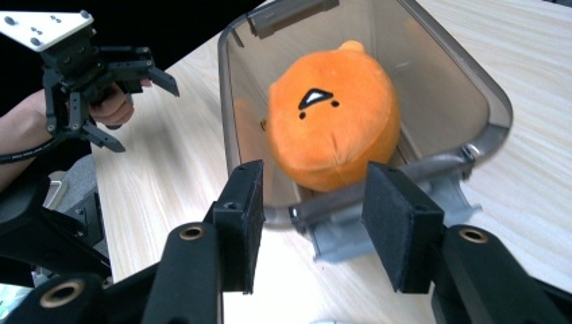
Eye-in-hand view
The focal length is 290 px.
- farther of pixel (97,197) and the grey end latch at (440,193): Pixel (97,197).
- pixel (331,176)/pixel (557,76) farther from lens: Pixel (557,76).
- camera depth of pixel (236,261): 77 mm.
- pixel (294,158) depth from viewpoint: 230 mm.
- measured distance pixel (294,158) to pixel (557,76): 282 mm.
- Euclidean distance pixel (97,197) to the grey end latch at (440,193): 1706 mm.
